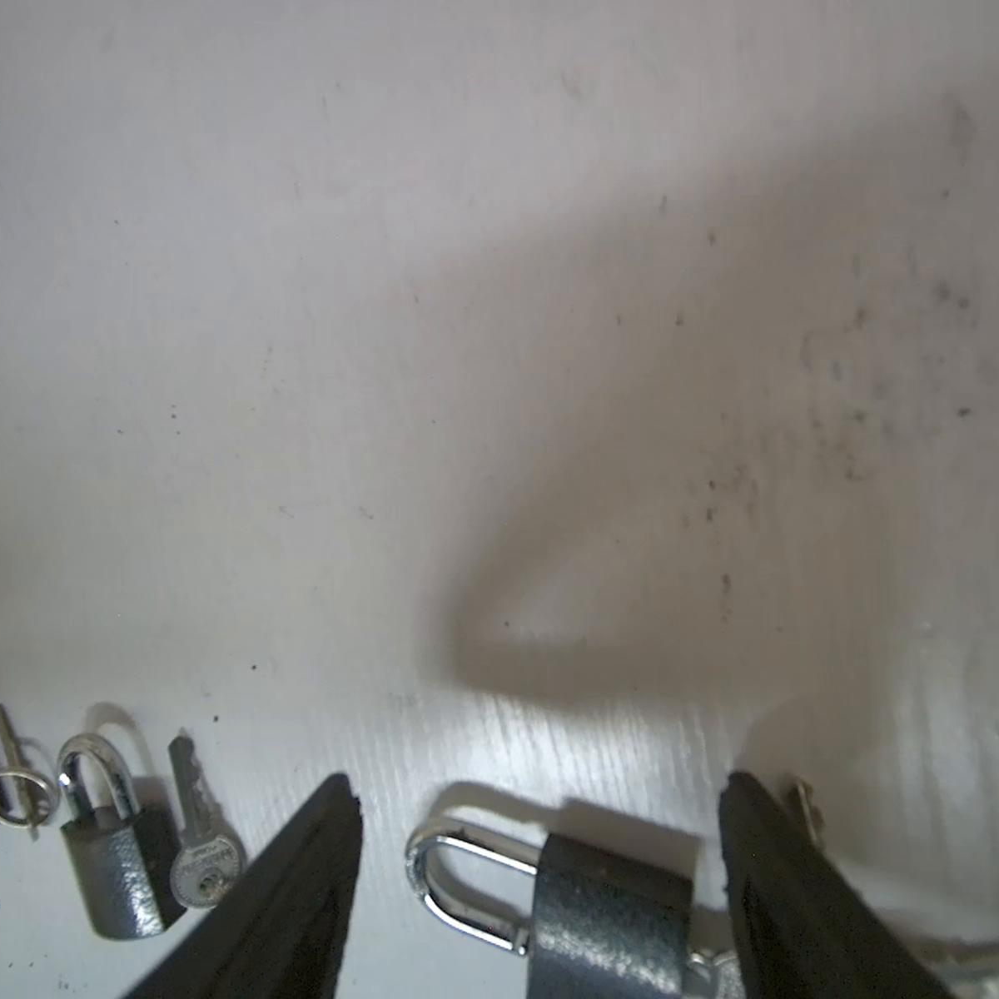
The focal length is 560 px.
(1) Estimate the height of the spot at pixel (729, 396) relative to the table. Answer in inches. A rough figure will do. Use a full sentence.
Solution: The spot at pixel (729, 396) is 0 in above the table.
